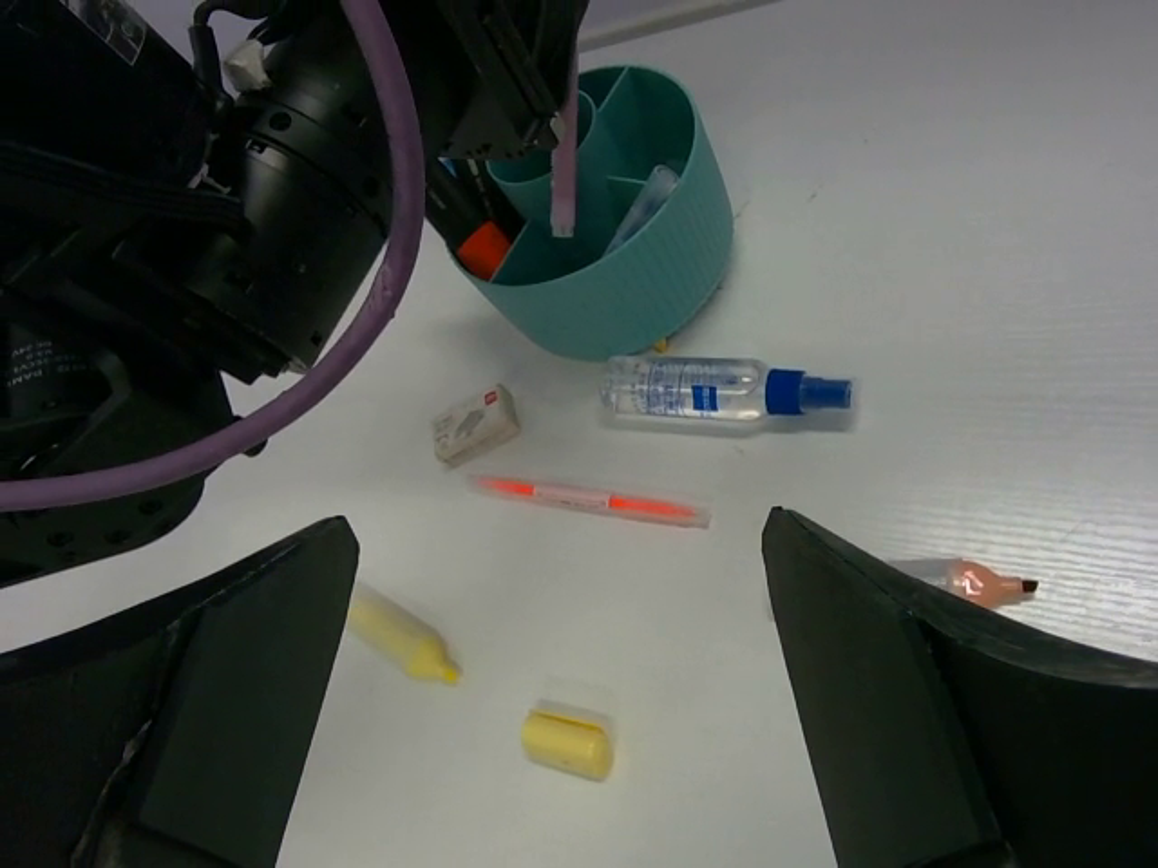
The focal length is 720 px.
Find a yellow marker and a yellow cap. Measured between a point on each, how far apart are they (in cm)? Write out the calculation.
Yellow marker: pixel (402, 637), depth ~ 38.9 cm
Yellow cap: pixel (569, 744), depth ~ 31.8 cm
Gap in the image plane ~ 9.6 cm
Depth gap = 38.9 - 31.8 = 7.1 cm
Distance = sqrt(gap in the image plane**2 + depth gap**2) = sqrt(9.6**2 + 7.1**2) = 11.9 cm
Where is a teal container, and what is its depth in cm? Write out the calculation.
Location: (679, 254)
Opposite edges: (509, 319), (704, 131)
Apparent size = sqrt((704 - 509)**2 + (319 - 131)**2) = 271 px
Actual size ~ 13.3 cm
Depth = focal length * actual size / apparent size = 720 * 13.3 / 271 = 35.3 cm
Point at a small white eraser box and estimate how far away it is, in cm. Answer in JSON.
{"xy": [476, 422], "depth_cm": 43.0}
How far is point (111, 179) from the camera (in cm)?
15.8
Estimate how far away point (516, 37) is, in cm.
22.4
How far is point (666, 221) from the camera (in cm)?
33.4
